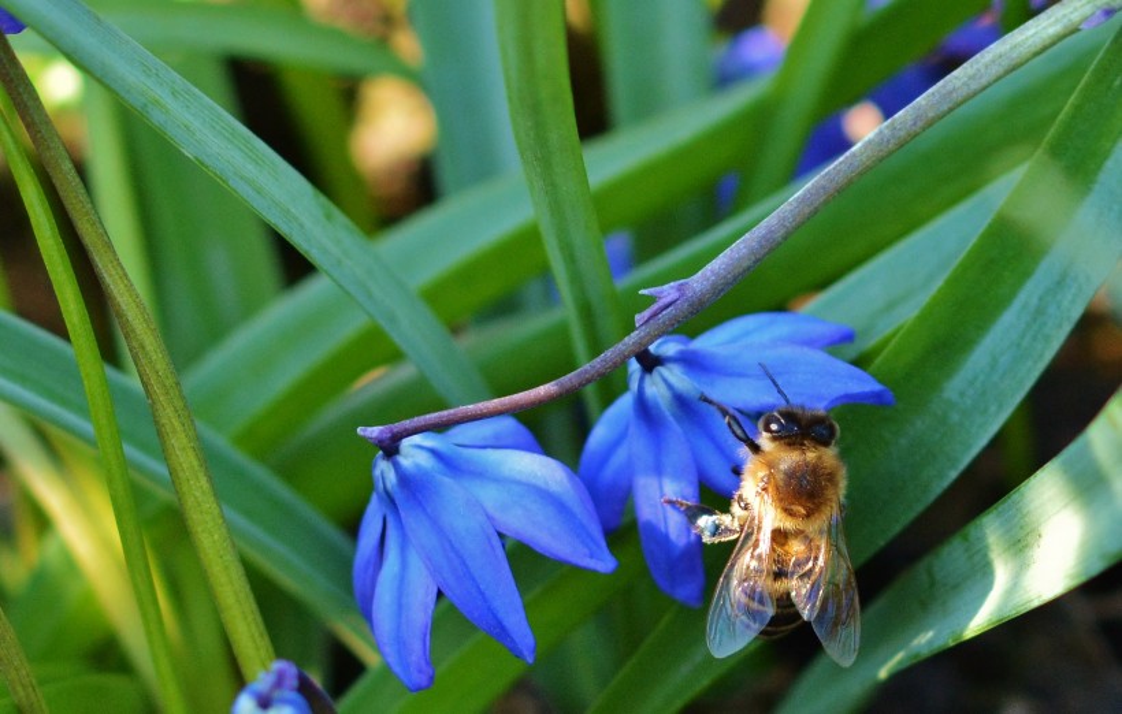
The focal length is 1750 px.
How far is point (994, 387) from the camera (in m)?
0.093
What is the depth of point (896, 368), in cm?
9.4
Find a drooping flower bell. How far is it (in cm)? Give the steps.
Location: (697, 431)
Opposite edges: (604, 527), (817, 319)
Apparent span = √((817 − 604)² + (527 − 319)²) = 298 px
True span ≈ 1.5 cm
Distance from the camera = focal length × true span ÷ apparent span = 1750 × 1.5 ÷ 298 = 8.8 cm
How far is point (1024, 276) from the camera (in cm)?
9.2
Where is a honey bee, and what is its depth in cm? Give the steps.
Location: (783, 538)
Opposite edges: (766, 368), (783, 633)
Apparent span = √((783 − 766)² + (633 − 368)²) = 266 px
True span ≈ 1.4 cm
Distance from the camera = focal length × true span ÷ apparent span = 1750 × 1.4 ÷ 266 = 9.2 cm
